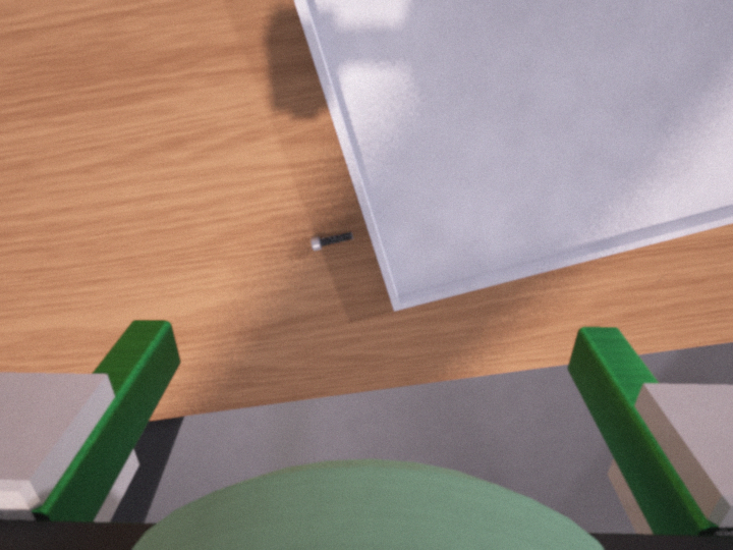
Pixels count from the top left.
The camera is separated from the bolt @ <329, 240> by 207mm.
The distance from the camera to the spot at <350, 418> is 1559mm.
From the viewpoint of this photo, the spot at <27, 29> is 165mm away.
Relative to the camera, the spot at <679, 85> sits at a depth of 181mm.
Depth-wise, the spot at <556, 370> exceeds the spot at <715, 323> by 1238mm.
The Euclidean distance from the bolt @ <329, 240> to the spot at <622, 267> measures 142mm.
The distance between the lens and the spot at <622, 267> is 226mm.
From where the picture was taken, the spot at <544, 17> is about 167mm away.
